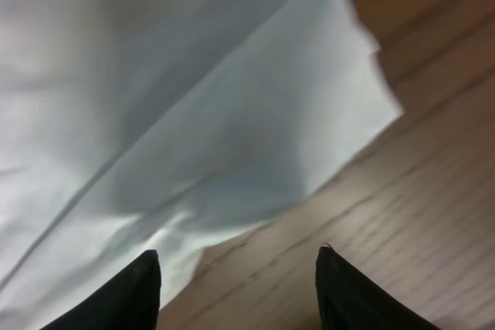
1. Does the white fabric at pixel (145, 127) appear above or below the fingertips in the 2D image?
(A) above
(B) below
(A)
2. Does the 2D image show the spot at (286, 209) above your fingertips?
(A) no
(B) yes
(B)
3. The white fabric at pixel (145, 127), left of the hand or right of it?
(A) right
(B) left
(B)
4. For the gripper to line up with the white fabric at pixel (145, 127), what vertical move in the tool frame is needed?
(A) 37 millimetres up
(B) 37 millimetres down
(A)
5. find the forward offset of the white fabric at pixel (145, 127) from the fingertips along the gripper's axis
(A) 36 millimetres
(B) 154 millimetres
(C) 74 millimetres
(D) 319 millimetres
(A)
